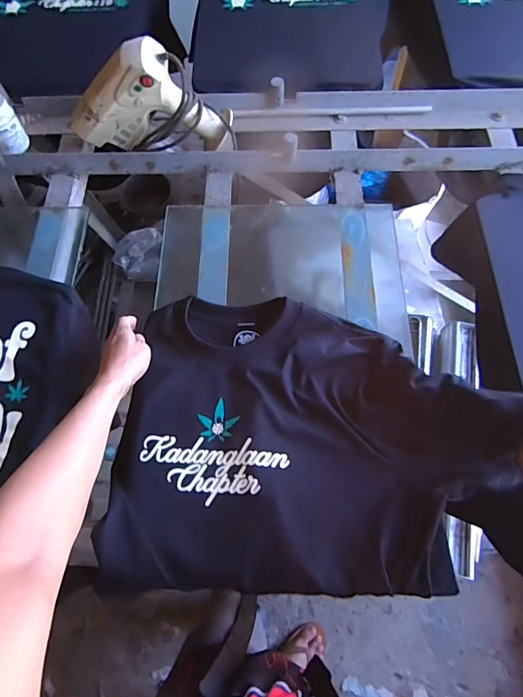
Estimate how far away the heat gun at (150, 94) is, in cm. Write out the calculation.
Edges: (71, 115), (232, 115)
Physical size ≈ 28.6 cm
Size in pixels = 232 - 71 = 161 px
Focal length ≈ 420 px
Depth = focal length * physical size / size in pixels = 420 * 28.6 / 161 = 74.6 cm
